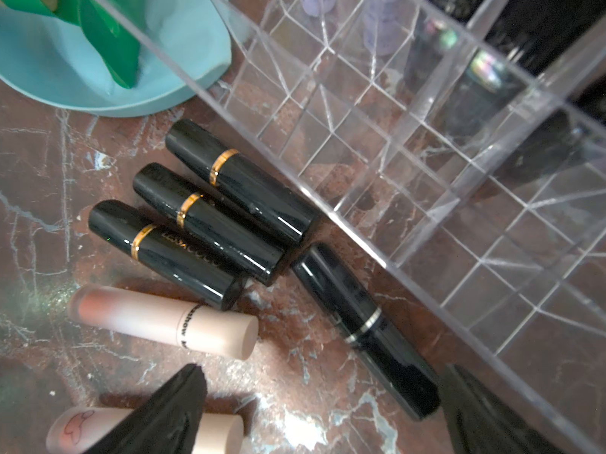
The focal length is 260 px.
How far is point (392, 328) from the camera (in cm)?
10.2
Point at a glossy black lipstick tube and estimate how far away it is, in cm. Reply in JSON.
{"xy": [159, 248], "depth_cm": 11.7}
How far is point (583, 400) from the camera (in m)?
0.106
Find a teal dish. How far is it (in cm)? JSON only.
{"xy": [38, 51], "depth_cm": 14.4}
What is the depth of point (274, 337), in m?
0.125
